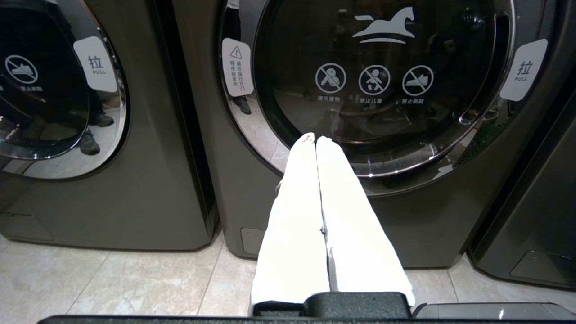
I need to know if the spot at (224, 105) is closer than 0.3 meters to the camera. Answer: no
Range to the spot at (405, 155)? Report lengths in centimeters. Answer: Depth: 59.0 centimeters.
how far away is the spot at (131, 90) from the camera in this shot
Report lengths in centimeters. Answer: I'd estimate 56.8 centimeters.
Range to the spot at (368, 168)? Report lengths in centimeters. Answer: Its depth is about 60.8 centimeters.
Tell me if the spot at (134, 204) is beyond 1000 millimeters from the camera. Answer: no
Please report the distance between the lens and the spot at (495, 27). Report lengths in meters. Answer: About 0.446 meters from the camera.
